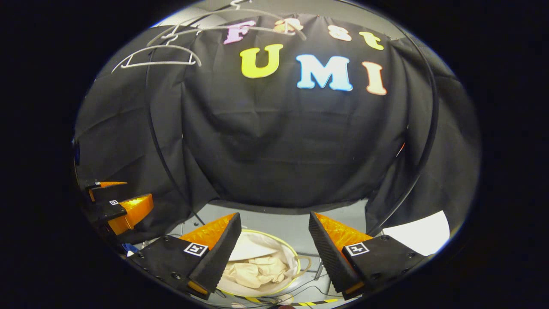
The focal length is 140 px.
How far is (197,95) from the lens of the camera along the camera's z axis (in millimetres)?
749

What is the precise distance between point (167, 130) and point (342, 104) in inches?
46.57

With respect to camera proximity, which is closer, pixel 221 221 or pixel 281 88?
pixel 221 221

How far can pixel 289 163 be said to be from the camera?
837 millimetres

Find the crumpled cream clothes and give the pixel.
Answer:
[253,270]

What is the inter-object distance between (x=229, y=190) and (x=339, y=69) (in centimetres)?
120.9

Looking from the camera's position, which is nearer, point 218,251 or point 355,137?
point 218,251

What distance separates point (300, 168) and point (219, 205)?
0.735 meters

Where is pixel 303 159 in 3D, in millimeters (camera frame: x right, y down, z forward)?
(166, 12, 820)

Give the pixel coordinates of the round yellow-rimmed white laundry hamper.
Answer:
(288,253)

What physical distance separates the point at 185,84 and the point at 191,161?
2.281 feet

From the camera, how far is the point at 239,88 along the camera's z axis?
727 mm

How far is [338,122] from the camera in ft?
2.359

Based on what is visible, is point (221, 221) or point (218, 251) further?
point (221, 221)

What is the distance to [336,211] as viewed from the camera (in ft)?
3.008

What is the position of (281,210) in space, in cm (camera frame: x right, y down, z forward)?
(4.2, 44.7, 96.5)

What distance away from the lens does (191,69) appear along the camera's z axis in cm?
69.7

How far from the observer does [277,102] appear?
2.400 ft

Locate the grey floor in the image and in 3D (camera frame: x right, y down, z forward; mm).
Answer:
[275, 223], at (-3, 517, 853)

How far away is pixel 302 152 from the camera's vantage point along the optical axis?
804 mm
